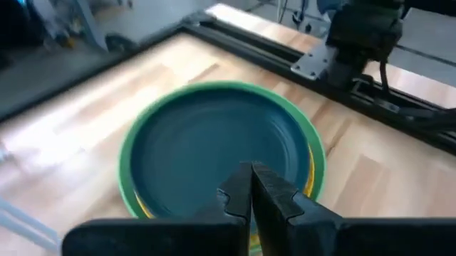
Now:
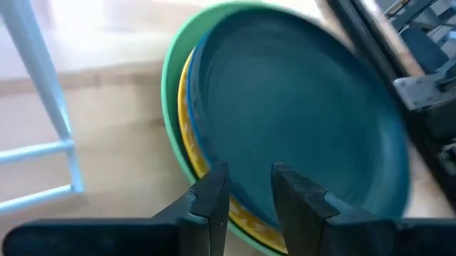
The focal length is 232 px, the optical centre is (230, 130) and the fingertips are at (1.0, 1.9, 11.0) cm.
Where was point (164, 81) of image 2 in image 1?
[123, 191]
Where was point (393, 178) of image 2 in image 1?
[294, 150]
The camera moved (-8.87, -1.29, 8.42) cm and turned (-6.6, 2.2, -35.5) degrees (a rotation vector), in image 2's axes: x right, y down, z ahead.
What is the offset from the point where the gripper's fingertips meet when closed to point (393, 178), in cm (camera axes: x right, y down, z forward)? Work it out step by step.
In image 1: (294, 150)
Lens distortion: small
With the camera's turn undone = (294, 150) rotated by (6.6, -2.2, 35.5) degrees = (269, 155)
Parallax in x = 269 - 393 = -124 px
Pixels from centre = 269 - 230 = 39 px
Depth = (focal length * move right - pixels from centre * move ahead) / parallax = (232 * (-8.87) - 39 * 8.42) / (-124) = (-2057.84 - 328.38) / (-124) = -2386.22 / (-124) = 19.2 cm
Right of the camera ≈ 13.7 cm
Down from the camera ≈ 4.1 cm
From the fingertips = (right, down, depth) - fingertips = (13.7, 4.1, 19.2) - (1.0, 1.9, 11.0) = (12.7, 2.2, 8.2) cm
Between the fingers? no
